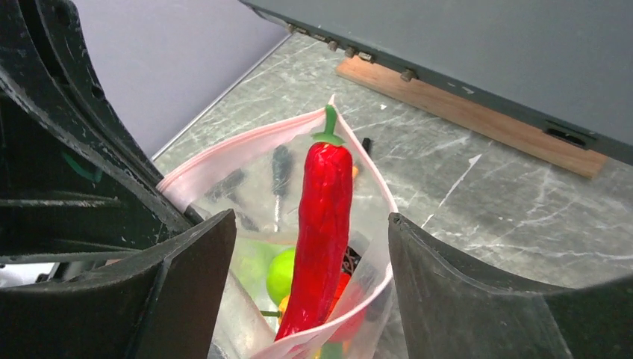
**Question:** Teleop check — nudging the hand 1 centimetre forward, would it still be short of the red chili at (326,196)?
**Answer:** yes

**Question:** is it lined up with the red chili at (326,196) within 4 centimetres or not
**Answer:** yes

